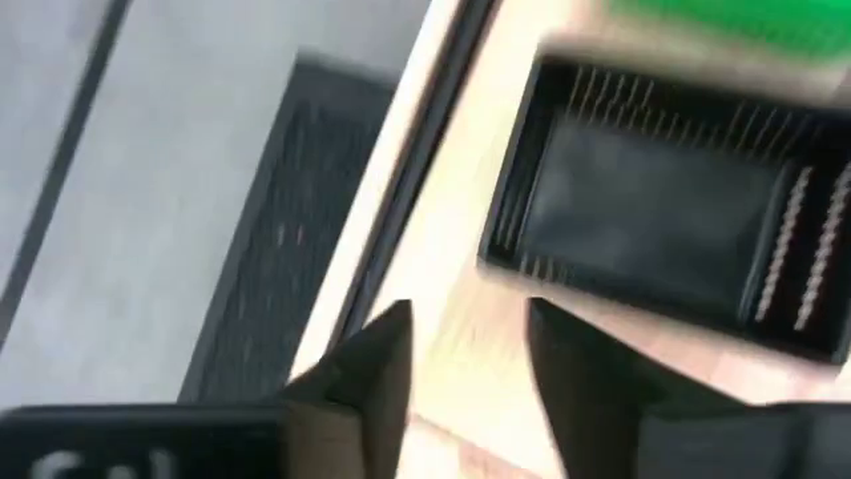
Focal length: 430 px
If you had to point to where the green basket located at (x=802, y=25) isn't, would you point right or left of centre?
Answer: left
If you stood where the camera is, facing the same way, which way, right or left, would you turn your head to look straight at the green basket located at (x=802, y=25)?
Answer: right
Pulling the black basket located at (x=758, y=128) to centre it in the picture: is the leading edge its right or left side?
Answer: left
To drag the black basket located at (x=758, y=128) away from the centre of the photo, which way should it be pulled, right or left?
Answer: right
